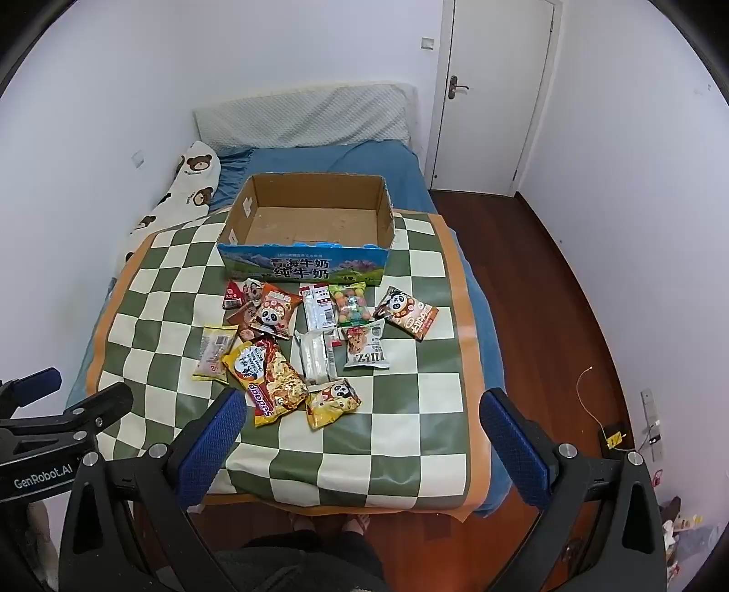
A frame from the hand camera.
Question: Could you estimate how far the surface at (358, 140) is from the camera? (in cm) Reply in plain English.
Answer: The camera sees the surface at (358, 140) at a depth of 171.2 cm.

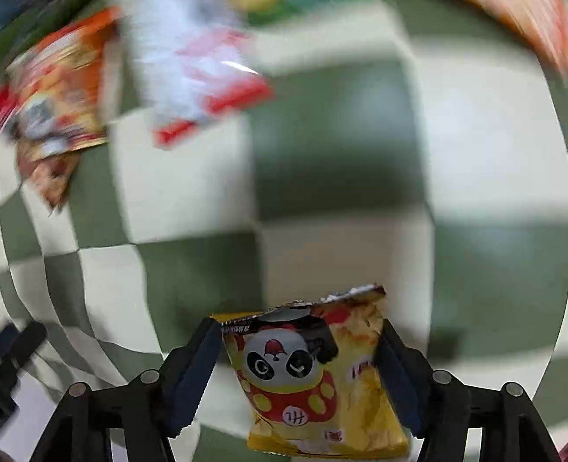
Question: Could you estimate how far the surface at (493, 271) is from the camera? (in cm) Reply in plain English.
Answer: The camera sees the surface at (493, 271) at a depth of 10.0 cm.

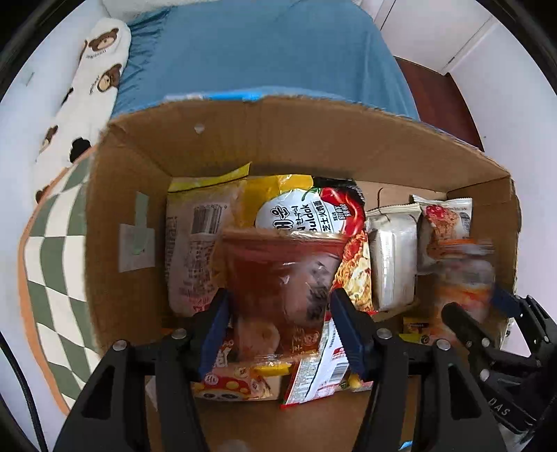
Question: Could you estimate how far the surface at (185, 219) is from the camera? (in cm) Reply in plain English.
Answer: The camera sees the surface at (185, 219) at a depth of 14.1 cm.

